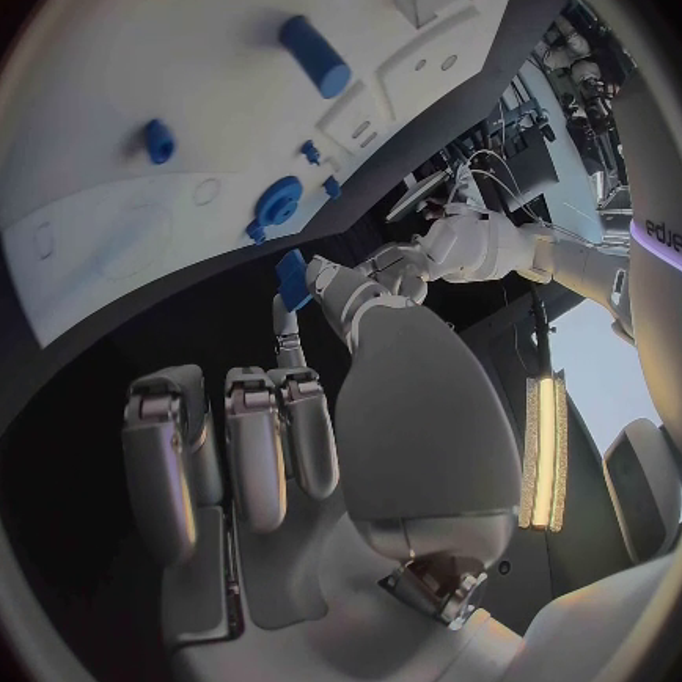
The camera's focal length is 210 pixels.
between the spot at pixel (238, 184) and the spot at pixel (252, 123) which is further from camera
Answer:
the spot at pixel (238, 184)
Estimate how far from the lens the spot at pixel (195, 201) is. Give it in millimetres. Write numbers in words.
Answer:
one hundred thirty millimetres
Would the spot at pixel (473, 335) be farther from the viewpoint than the spot at pixel (311, 117)? Reply YES or NO.
Answer:
YES
Tell me the distance from the viewpoint to the spot at pixel (156, 249). Give it in millimetres. Write numbers in words.
Answer:
one hundred twenty-nine millimetres
What's the camera's distance to the spot at pixel (165, 205) (millimetres)? Write numbers in words.
Answer:
one hundred six millimetres
Roughly how far is the spot at pixel (195, 201) from the spot at pixel (156, 249) in the actual scene (millimetres)? Write numbers in words.
Answer:
forty-six millimetres
